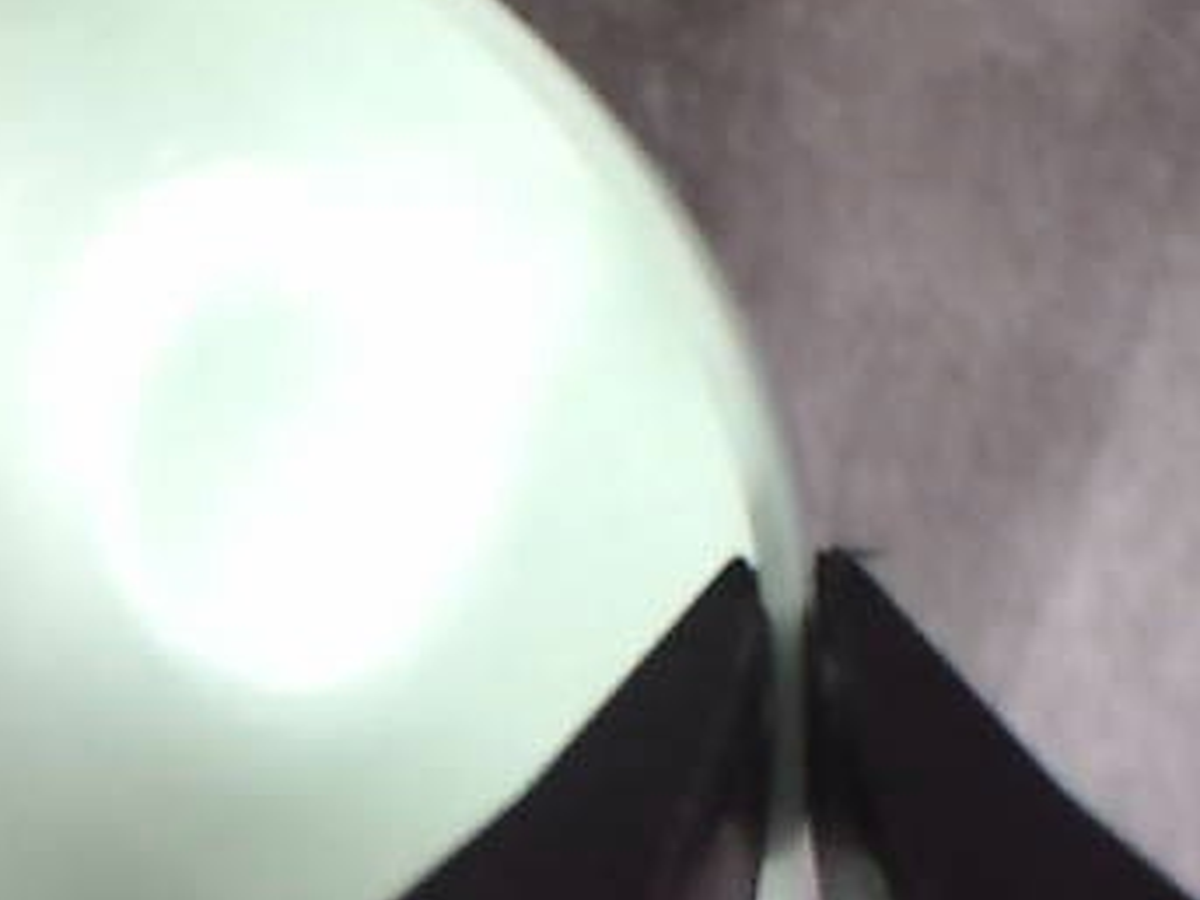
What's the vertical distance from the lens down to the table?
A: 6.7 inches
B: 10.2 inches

A

